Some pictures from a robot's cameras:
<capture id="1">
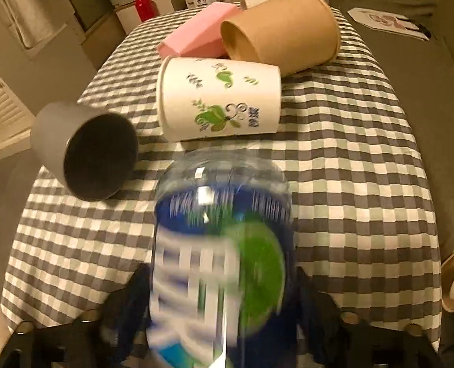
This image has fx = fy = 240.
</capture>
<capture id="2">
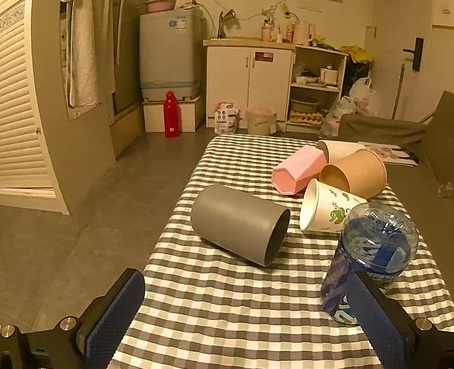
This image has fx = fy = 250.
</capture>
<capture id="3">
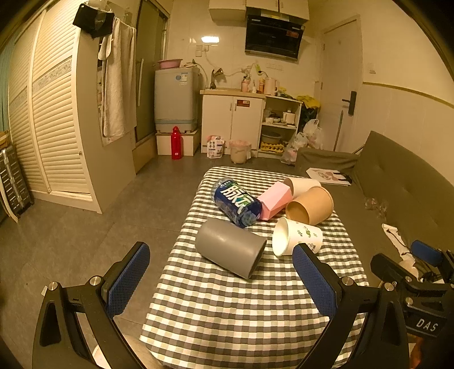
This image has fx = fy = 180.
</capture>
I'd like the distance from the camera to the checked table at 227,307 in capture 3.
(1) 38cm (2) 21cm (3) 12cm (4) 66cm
2

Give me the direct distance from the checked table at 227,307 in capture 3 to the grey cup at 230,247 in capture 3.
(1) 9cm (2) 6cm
1

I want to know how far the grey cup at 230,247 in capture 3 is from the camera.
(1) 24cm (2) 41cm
1

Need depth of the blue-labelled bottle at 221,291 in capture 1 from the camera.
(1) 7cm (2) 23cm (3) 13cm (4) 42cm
1

